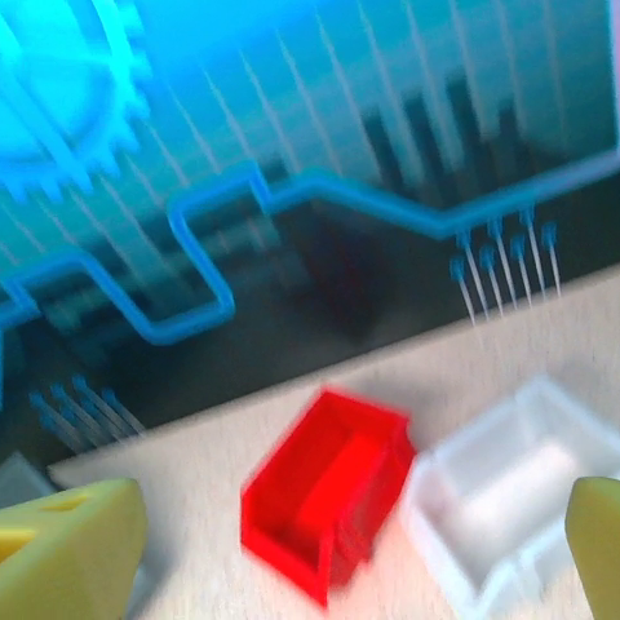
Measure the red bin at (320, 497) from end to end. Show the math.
Actual span ≈ 18.2 cm
Edges: (273, 566), (392, 410)
Span in the image = √((392 - 273)² + (566 - 410)²) = 196 px
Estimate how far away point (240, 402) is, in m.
0.714
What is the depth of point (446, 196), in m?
0.549
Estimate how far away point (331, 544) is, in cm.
41.7
